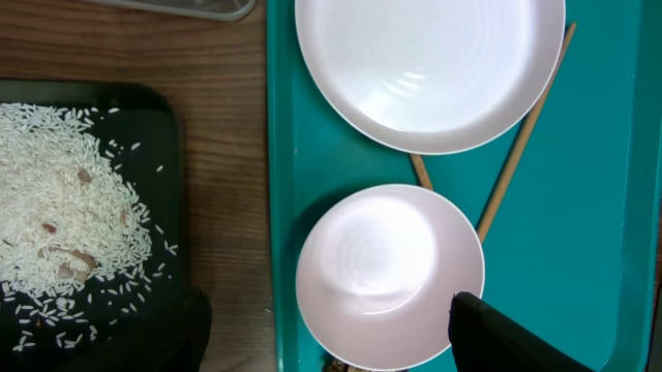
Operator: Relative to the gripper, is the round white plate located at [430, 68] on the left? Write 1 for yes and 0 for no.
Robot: 0
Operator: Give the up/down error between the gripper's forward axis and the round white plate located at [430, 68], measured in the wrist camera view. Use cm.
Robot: 4.3 centimetres up
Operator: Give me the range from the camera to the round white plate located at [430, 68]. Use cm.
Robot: 24.0 centimetres
